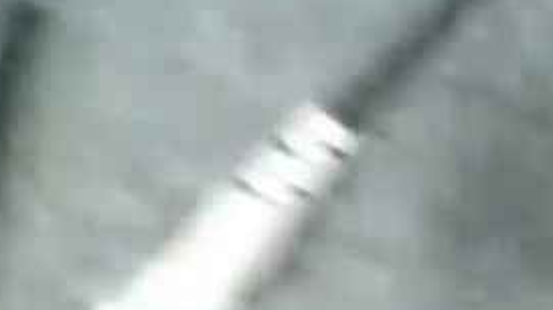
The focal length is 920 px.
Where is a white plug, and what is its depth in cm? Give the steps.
Pixel: (246, 225)
Edges: (175, 237), (242, 302)
Span in pixels = √((242 - 175)² + (302 - 237)²) = 93 px
True span ≈ 1.5 cm
Depth = focal length · true span / span in pixels = 920 · 1.5 / 93 = 14.8 cm
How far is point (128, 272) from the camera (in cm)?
14.4
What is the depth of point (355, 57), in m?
0.135
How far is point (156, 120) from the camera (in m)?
0.137
